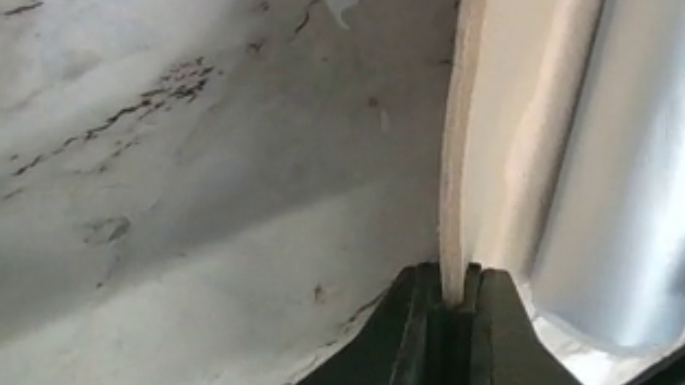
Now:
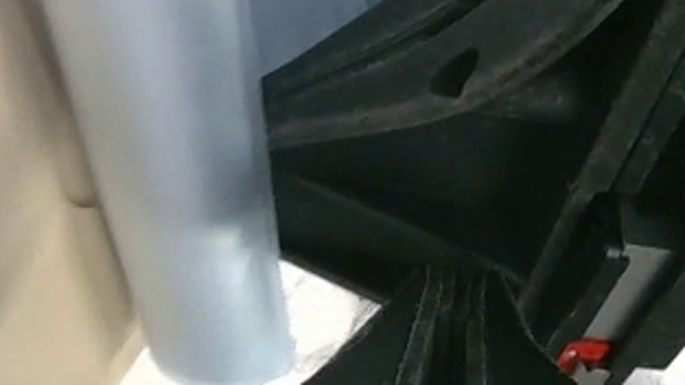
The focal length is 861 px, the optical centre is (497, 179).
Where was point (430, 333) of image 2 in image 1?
on the gripper
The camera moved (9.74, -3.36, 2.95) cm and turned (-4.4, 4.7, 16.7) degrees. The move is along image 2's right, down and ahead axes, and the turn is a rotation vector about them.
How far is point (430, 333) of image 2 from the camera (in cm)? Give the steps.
Same point in image 1: it moves with the camera, so can't triangulate
Depth ≈ 11.2 cm
